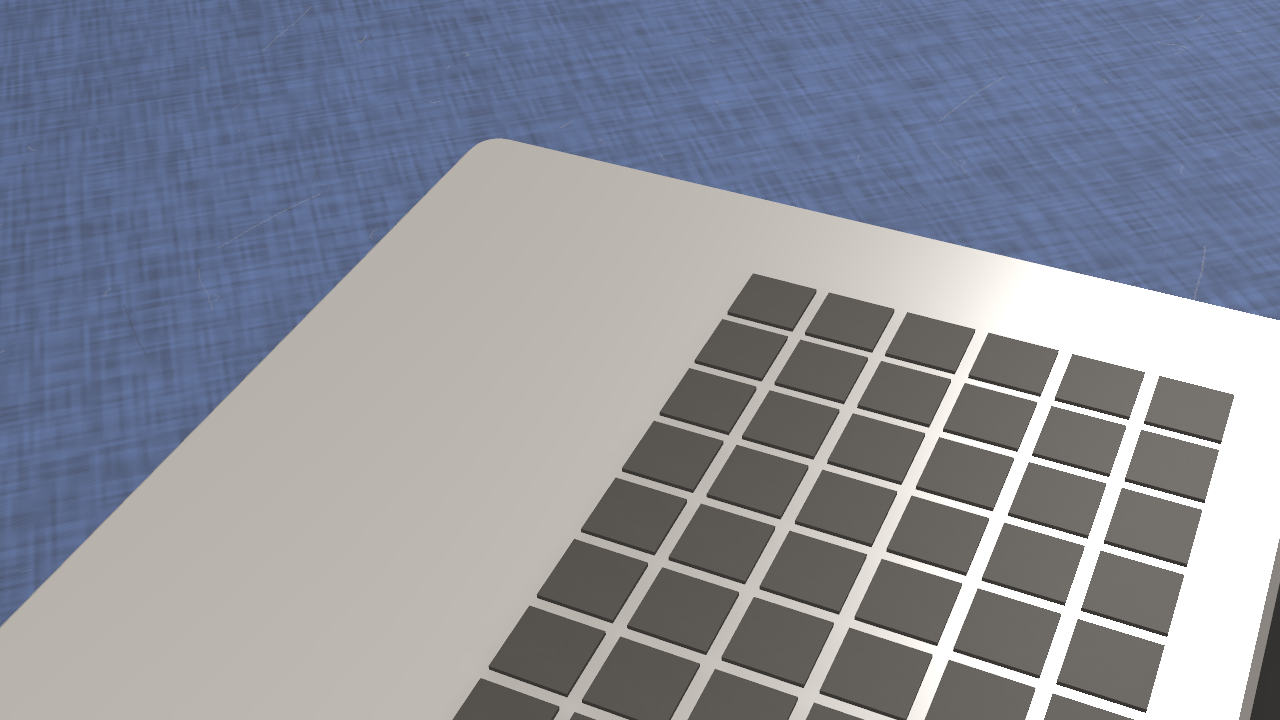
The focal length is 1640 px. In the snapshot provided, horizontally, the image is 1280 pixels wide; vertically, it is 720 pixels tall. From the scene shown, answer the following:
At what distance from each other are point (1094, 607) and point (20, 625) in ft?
0.66

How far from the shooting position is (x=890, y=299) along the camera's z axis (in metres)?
0.38

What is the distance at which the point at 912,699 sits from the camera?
0.29 metres

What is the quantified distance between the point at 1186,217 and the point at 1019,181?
1.73 inches

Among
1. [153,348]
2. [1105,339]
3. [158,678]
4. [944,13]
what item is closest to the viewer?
[158,678]

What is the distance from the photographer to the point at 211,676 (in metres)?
0.30

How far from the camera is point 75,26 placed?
519mm

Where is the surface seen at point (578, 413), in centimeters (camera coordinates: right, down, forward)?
(-1.3, 1.2, 35.4)

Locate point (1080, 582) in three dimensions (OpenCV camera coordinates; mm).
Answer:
(84, 42, 313)

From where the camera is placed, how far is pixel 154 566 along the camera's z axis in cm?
32.2

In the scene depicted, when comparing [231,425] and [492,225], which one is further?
[492,225]

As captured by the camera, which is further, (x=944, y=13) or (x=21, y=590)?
(x=944, y=13)

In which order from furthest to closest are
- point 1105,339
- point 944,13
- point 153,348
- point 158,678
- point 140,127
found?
point 944,13, point 140,127, point 153,348, point 1105,339, point 158,678

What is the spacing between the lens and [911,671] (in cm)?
29.6

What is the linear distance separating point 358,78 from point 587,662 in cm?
24.7

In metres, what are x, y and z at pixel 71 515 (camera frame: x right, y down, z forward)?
(-0.121, 0.033, 0.350)

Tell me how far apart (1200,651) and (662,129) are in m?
0.22

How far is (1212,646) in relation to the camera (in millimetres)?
301

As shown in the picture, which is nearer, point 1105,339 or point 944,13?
point 1105,339

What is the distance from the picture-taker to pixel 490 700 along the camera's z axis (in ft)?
0.96

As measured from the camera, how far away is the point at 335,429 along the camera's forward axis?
1.153 feet

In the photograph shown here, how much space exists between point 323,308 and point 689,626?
130mm

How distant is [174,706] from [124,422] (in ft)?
0.32
